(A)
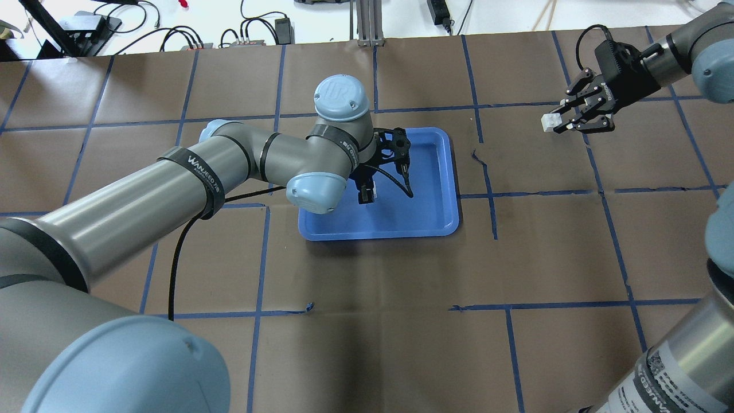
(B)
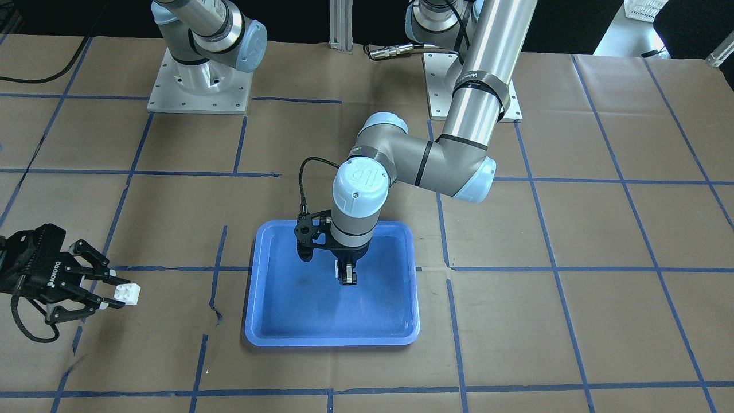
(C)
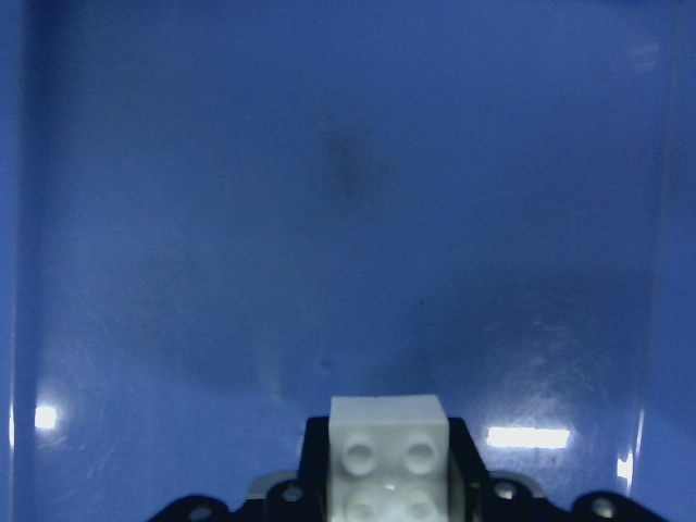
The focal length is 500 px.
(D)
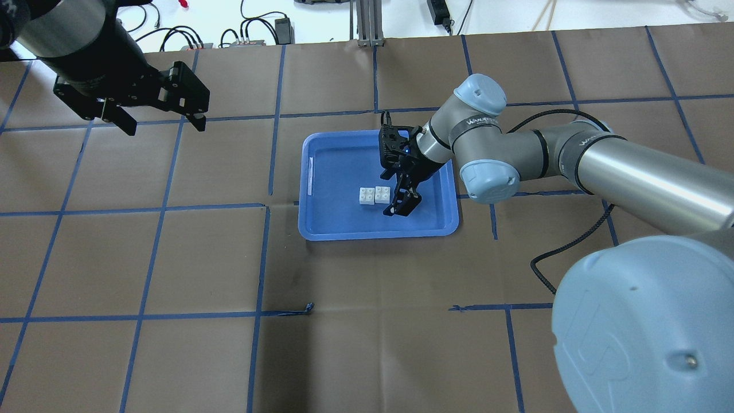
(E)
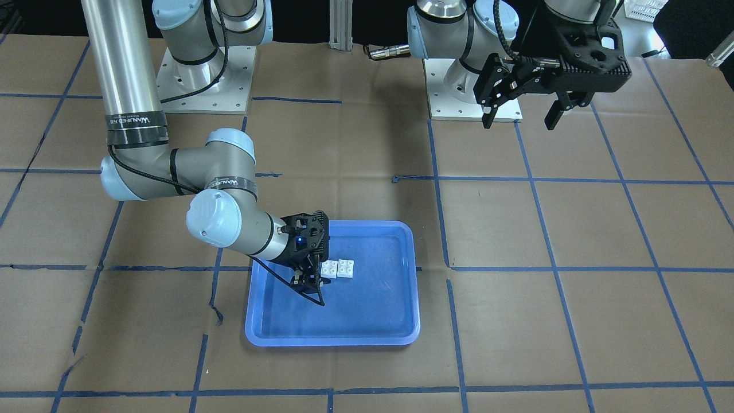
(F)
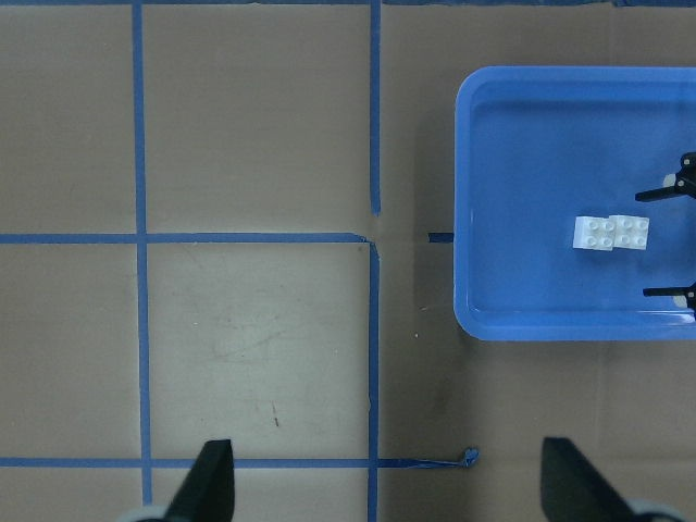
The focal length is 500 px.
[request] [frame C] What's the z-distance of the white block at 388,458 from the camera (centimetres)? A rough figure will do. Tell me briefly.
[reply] Depth: 13cm.
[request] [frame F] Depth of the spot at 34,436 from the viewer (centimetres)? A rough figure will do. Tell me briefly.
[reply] 53cm.
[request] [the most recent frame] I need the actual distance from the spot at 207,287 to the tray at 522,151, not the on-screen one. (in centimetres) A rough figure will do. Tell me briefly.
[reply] Around 35cm, point to point.
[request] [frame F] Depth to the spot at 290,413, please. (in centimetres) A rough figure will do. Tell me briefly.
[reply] The depth is 53cm.
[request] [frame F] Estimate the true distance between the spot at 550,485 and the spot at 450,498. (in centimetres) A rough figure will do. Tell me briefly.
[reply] Looks like 44cm.
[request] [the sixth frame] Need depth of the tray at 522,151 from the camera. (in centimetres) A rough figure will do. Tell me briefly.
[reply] Around 51cm.
